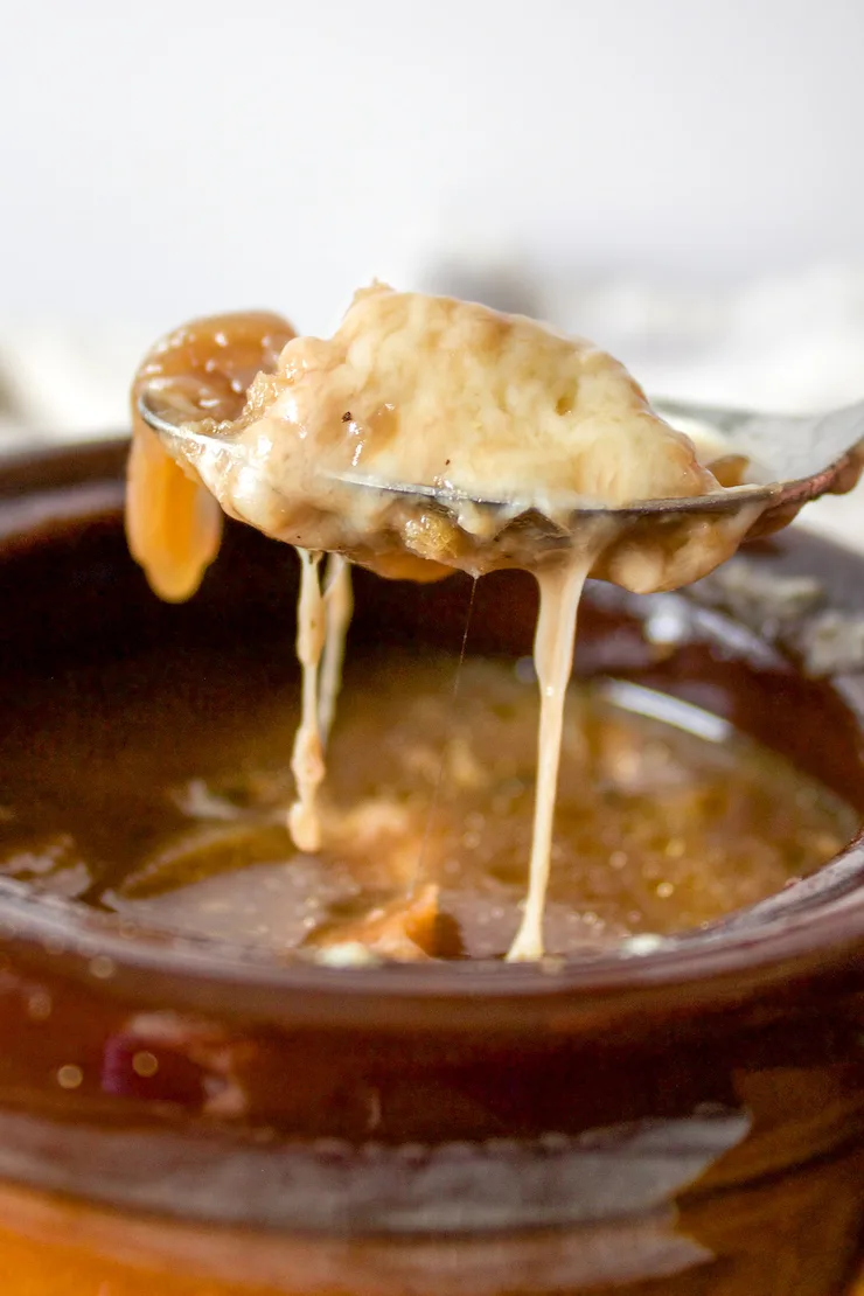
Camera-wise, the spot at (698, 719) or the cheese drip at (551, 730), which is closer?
the cheese drip at (551, 730)

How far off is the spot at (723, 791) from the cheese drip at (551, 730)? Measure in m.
approximately 0.062 m

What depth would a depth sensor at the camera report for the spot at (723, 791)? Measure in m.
approximately 0.303 m

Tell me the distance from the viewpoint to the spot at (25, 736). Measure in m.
approximately 0.287 m

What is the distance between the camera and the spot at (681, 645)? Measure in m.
approximately 0.319 m

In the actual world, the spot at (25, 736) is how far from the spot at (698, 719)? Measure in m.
approximately 0.098 m

